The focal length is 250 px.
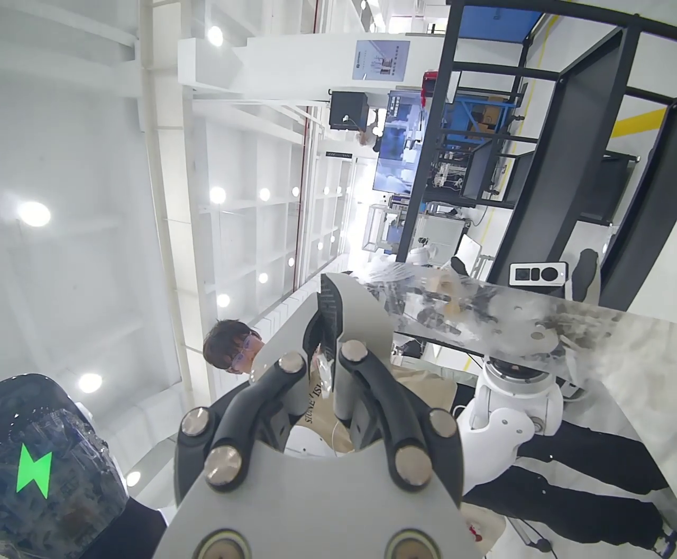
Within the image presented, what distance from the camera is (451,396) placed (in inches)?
27.67

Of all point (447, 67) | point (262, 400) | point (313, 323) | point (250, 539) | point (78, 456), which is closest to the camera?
point (250, 539)

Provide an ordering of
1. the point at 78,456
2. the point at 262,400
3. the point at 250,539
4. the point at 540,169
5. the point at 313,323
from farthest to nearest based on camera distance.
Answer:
1. the point at 540,169
2. the point at 78,456
3. the point at 313,323
4. the point at 262,400
5. the point at 250,539

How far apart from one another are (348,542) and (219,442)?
37 millimetres

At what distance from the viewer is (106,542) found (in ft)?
0.837

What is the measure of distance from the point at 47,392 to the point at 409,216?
686mm

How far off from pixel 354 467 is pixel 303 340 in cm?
5.0

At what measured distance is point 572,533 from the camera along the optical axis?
23.83 inches

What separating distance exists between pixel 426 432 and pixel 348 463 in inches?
0.93

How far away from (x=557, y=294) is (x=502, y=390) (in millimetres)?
139

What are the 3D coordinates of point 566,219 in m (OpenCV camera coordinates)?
(0.502, -0.139, 0.514)

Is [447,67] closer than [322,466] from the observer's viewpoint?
No

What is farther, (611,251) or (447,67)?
(611,251)

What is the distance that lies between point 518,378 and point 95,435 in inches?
20.60

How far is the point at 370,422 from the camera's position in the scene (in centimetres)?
7.9

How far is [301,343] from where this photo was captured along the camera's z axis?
0.335ft

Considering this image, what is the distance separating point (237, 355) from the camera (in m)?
0.934

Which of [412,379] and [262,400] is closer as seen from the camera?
[262,400]

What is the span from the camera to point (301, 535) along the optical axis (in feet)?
0.175

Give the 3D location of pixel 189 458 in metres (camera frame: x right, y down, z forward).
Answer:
(-0.037, 0.045, 0.066)

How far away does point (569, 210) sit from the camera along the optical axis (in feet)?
1.667

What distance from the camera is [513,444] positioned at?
31.4cm

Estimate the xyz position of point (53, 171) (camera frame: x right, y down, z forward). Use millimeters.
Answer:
(-2456, -1017, 2075)
